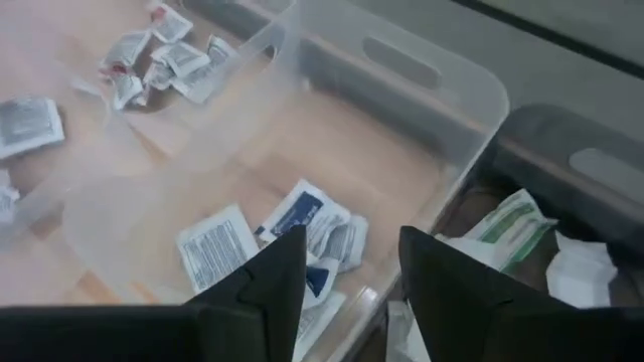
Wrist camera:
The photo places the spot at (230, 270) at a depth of 20.6 cm.
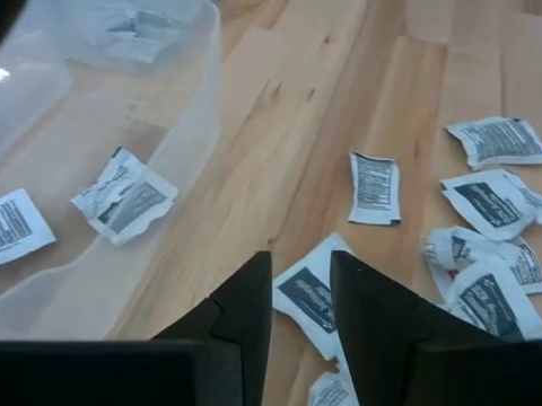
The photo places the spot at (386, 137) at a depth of 25.0 cm.
